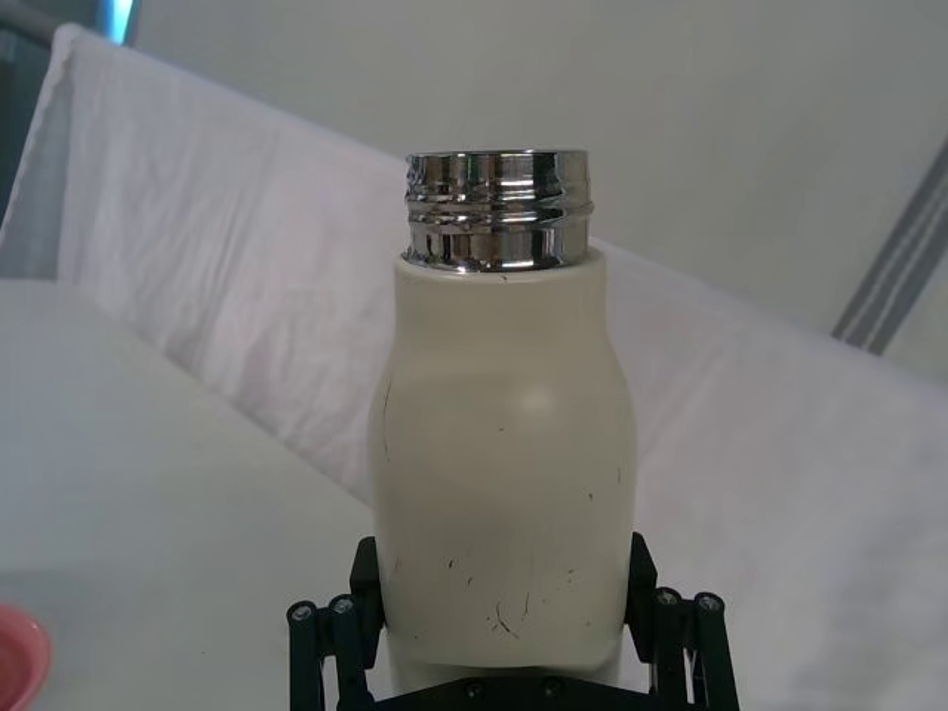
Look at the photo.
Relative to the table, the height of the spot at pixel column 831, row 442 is 0.239 m.
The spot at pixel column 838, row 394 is 0.273 m above the table.
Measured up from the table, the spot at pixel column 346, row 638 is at 0.208 m.
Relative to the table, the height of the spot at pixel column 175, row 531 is 0.000 m.
